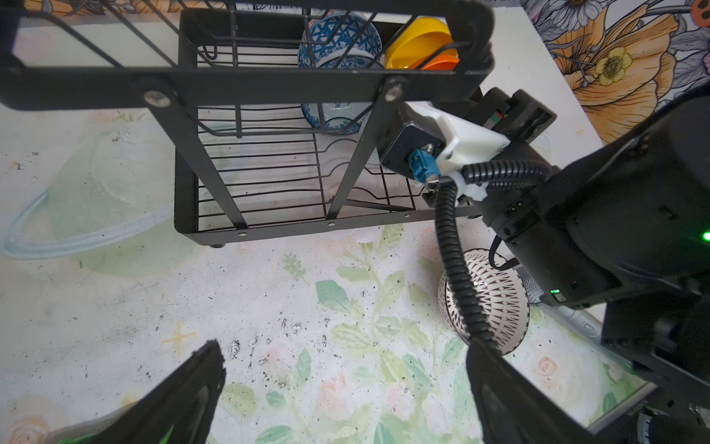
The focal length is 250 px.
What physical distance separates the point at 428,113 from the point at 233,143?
28.1cm

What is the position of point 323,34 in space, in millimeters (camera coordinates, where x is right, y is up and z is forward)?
(-28, 203, 302)

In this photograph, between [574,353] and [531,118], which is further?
[574,353]

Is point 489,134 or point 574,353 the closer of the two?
point 489,134

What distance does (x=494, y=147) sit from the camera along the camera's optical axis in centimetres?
17.5

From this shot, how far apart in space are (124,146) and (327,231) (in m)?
0.278

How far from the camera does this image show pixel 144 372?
0.849 feet

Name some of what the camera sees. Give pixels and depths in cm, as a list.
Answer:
- dish rack [246, 83]: 9.9 cm

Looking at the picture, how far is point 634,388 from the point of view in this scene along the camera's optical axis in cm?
36.4

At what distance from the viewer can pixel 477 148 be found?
0.169 meters

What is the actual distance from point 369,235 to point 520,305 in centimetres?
20.3

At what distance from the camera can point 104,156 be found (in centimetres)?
31.0

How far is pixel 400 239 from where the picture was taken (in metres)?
0.359

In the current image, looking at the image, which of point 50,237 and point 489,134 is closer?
point 489,134

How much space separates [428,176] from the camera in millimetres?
142

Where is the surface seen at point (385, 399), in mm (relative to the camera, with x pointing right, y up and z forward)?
(47, -207, 297)

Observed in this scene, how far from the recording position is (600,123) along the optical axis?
56.0 centimetres

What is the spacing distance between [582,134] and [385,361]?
567 mm
